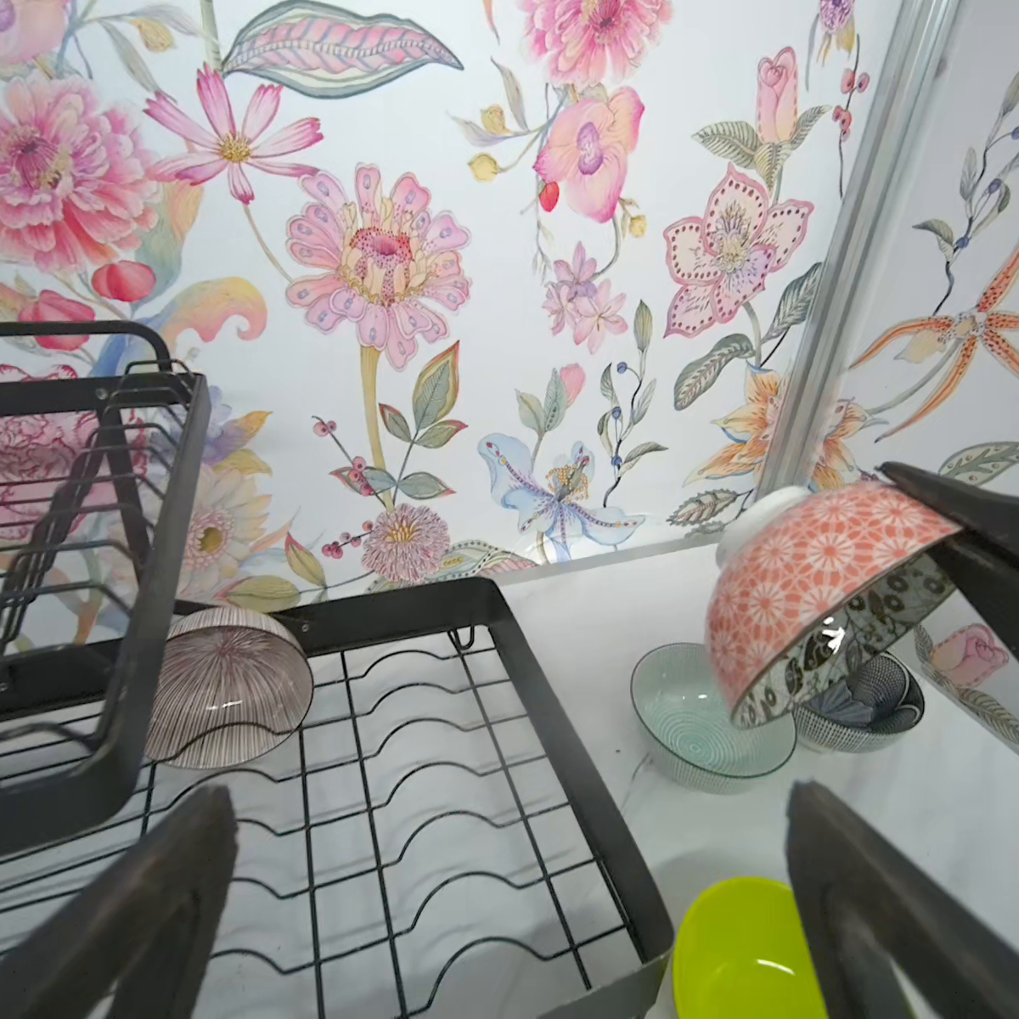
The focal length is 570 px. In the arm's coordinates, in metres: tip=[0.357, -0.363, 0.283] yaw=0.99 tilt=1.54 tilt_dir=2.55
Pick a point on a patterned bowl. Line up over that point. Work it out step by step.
Patterned bowl: pixel (828, 585)
Going straight down, the gripper lands: below the picture
Error right in the picture ≈ 0.105 m
Error up in the picture ≈ 0.089 m
Picture right, in the arm's axes = (cos(yaw), sin(yaw)) = (cos(0.99), sin(0.99)) = (0.549, 0.836)
Picture up, in the arm's axes = (-sin(yaw), cos(yaw)) = (-0.836, 0.549)
Move = error right · picture right + error up · picture up = 0.105 · (0.549, 0.836) + 0.089 · (-0.836, 0.549) = (-0.017, 0.137) m
Goal = tip + move = (0.357, -0.363) + (-0.017, 0.137) = (0.340, -0.226) m
Distance to move = √((-0.017)² + 0.137²) = 0.138 m
Lined up before moving (within 0.02 m)? 0.138 ≥ 0.02, so no
